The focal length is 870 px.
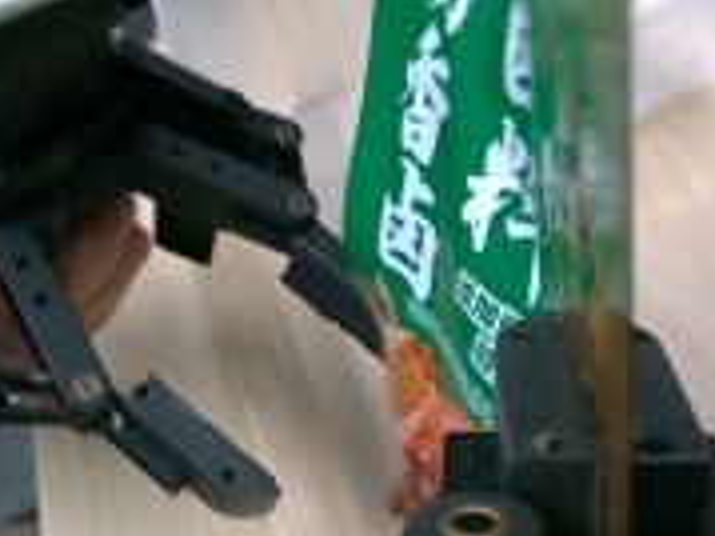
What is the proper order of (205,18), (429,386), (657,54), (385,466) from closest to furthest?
(429,386) → (385,466) → (657,54) → (205,18)

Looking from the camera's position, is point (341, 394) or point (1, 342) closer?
point (1, 342)

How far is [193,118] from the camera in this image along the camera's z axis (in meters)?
0.244

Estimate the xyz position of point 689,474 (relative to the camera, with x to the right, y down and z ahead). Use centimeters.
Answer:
(2.8, 1.7, 6.9)

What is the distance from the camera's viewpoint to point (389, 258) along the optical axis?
0.190 metres

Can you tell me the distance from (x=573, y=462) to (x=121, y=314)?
0.324 metres

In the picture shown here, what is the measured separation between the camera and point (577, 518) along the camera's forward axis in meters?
0.073

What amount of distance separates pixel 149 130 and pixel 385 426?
0.385 ft

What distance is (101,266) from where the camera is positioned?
0.258 metres

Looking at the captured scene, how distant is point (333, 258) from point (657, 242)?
12.8 centimetres

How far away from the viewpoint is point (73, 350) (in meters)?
0.202

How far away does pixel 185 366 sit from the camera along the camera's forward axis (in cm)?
34.1

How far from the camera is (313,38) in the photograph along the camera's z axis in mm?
412

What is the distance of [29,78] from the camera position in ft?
0.698

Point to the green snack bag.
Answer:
(485, 138)

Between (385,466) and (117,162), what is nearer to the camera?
(117,162)

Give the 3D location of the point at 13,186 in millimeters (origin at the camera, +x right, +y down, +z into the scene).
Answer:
(-79, -19, 218)

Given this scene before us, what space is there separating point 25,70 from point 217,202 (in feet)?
0.172
